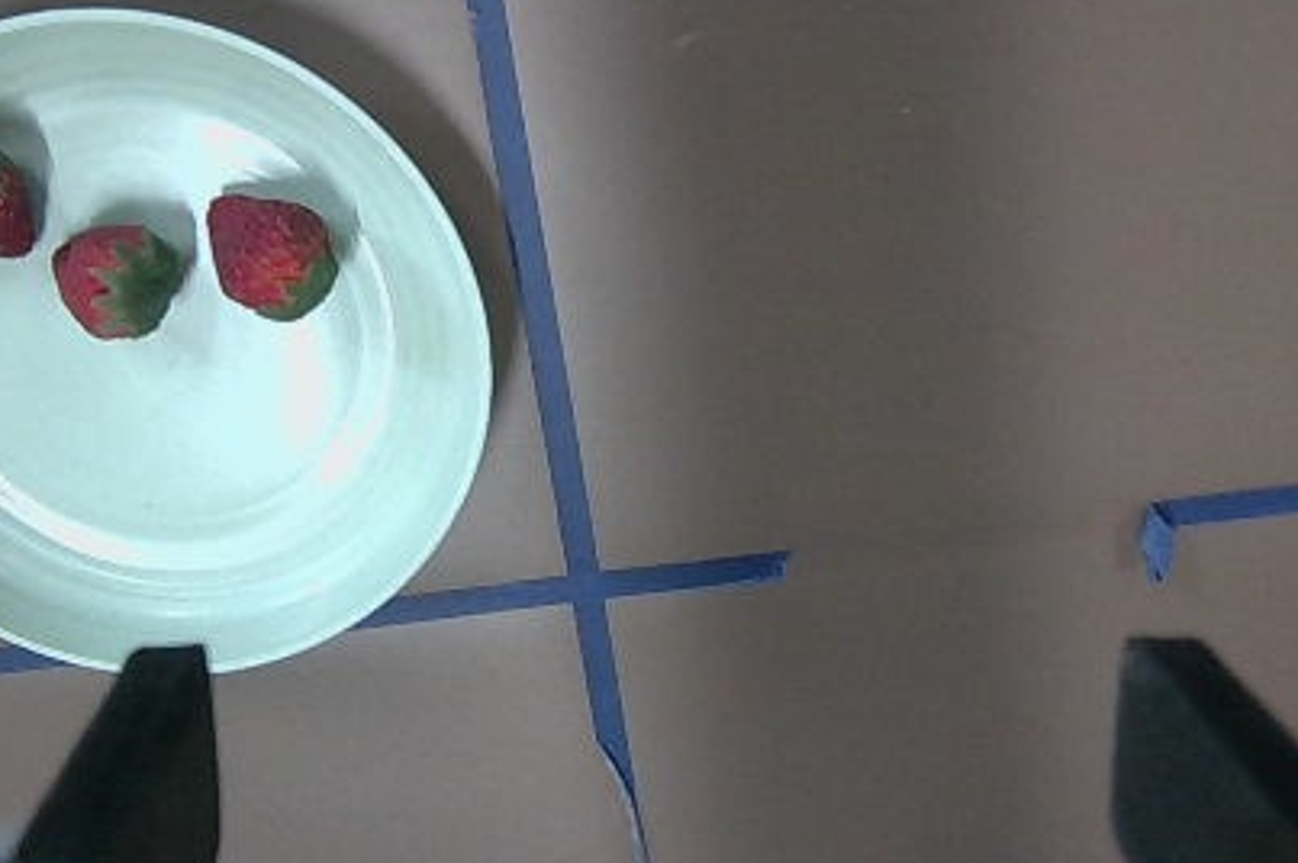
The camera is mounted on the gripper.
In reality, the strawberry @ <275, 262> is 31 mm wide.
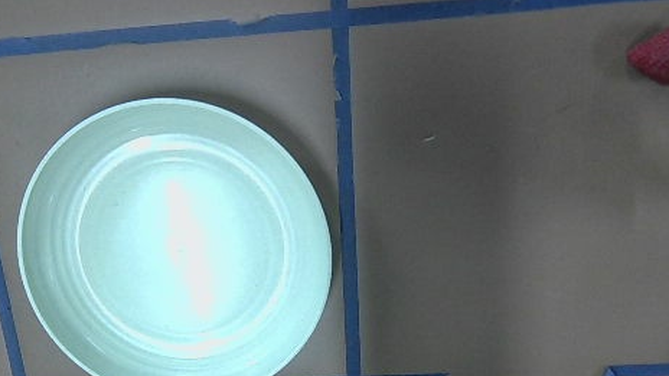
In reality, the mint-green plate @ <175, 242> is 195 mm wide.
